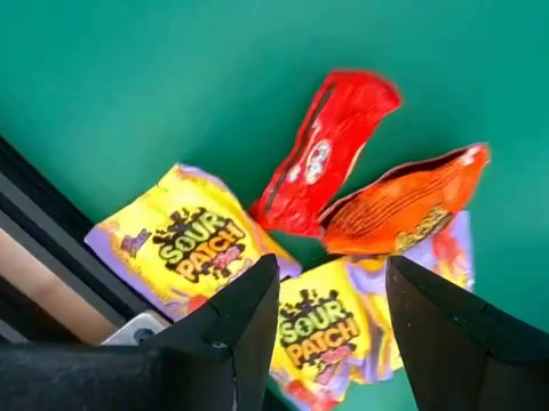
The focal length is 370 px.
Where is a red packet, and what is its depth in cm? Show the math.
Pixel: (356, 97)
Edge pixels: (278, 230), (372, 74)
Size in the image = √((372 - 278)² + (230 - 74)²) = 182 px
Actual size ≈ 7.9 cm
Depth = focal length · actual size / size in the image = 370 · 7.9 / 182 = 16.1 cm
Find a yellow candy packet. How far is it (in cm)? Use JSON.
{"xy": [181, 241], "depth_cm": 17.1}
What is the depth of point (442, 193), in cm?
16.6
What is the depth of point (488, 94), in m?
0.177
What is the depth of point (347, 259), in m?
0.178
